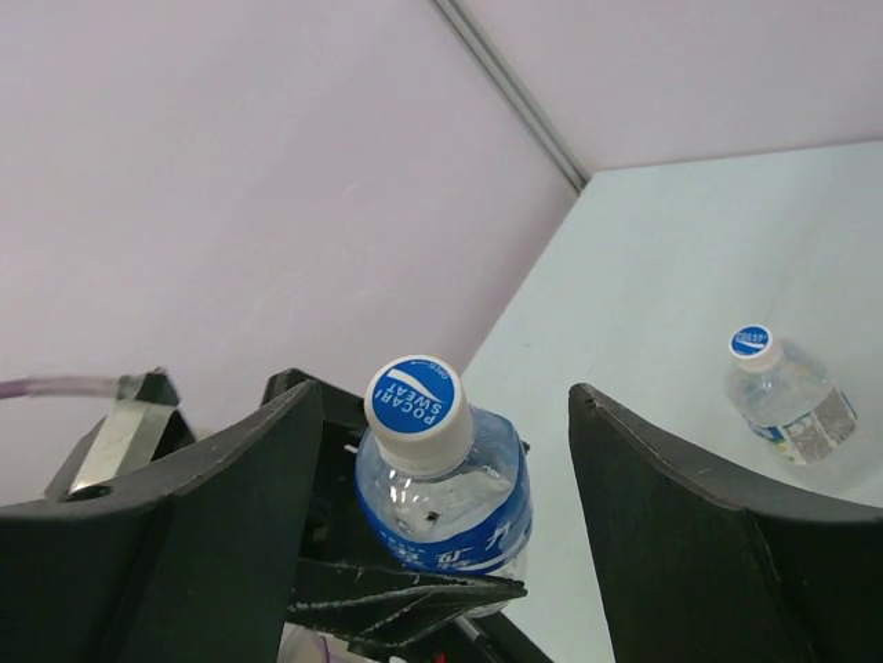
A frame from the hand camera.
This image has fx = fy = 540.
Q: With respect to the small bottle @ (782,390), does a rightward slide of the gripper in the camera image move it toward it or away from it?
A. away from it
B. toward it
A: B.
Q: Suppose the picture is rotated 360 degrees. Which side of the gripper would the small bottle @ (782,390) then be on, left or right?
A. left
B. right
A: B.
